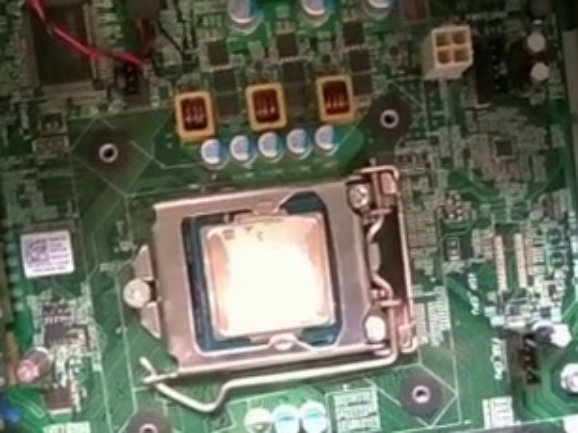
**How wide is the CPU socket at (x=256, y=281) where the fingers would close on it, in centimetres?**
Looks like 5.1 centimetres.

